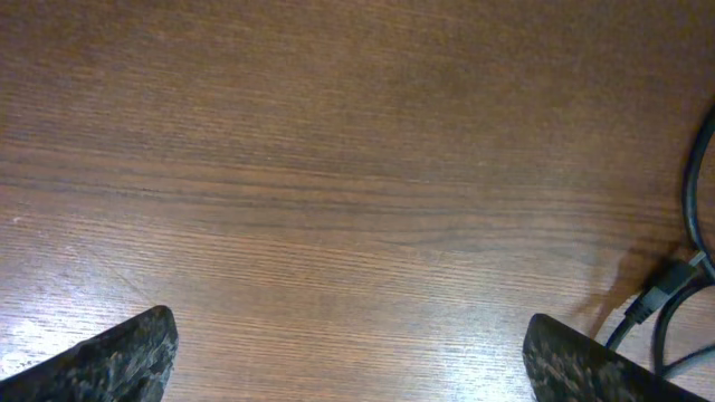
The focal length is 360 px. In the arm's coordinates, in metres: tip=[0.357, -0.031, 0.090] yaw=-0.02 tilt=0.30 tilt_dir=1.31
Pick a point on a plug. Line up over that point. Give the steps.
Plug: at (669, 293)
Where the gripper would land: (342, 234)
Error right in the picture: about 0.192 m
Error up in the picture: about -0.036 m
Picture right, in the arm's axes = (cos(yaw), sin(yaw)) = (cos(-0.02), sin(-0.02)) = (1.000, -0.020)
Picture up, in the arm's axes = (-sin(yaw), cos(yaw)) = (0.020, 1.000)
Move = error right * picture right + error up * picture up = 0.192 * (1.000, -0.020) + (-0.036) * (0.020, 1.000) = (0.191, -0.040) m
Target = tip + move = (0.357, -0.031) + (0.191, -0.040) = (0.548, -0.071) m
Distance to move = sqrt(0.191^2 + (-0.040)^2) = 0.195 m
Lined up already (within 0.02 m)? 0.195 >= 0.02, so no
